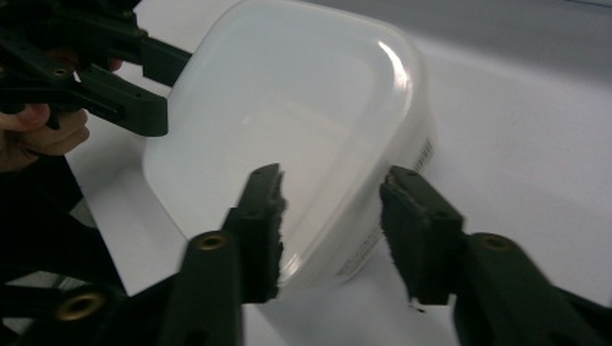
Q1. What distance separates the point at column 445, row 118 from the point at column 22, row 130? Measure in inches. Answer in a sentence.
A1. The direct distance between the point at column 445, row 118 and the point at column 22, row 130 works out to 9.9 inches.

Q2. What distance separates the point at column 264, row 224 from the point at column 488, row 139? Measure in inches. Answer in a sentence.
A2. The direct distance between the point at column 264, row 224 and the point at column 488, row 139 works out to 5.4 inches.

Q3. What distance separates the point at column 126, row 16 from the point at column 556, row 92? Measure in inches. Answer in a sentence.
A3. The direct distance between the point at column 126, row 16 and the point at column 556, row 92 works out to 9.6 inches.

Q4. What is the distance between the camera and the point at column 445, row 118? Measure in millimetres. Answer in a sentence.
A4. The point at column 445, row 118 lies at roughly 170 millimetres from the camera.

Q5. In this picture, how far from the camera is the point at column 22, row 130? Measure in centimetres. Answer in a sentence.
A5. From the viewpoint of this photo, the point at column 22, row 130 is 19.1 centimetres away.

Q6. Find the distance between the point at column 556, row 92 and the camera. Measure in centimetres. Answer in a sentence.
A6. The distance from the camera to the point at column 556, row 92 is 15.2 centimetres.

